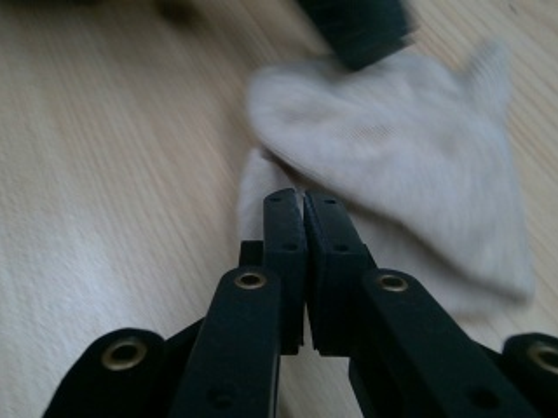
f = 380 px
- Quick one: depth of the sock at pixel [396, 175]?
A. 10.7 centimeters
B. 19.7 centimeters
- A
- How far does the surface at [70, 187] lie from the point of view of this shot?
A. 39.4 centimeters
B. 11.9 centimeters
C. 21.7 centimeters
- B
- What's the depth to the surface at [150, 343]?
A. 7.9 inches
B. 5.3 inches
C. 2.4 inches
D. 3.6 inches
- C
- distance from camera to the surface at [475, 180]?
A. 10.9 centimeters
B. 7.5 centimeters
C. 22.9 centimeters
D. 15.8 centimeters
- A
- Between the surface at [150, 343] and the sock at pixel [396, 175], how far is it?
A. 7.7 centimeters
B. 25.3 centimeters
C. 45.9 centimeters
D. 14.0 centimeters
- A
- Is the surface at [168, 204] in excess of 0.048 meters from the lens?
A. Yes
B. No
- A
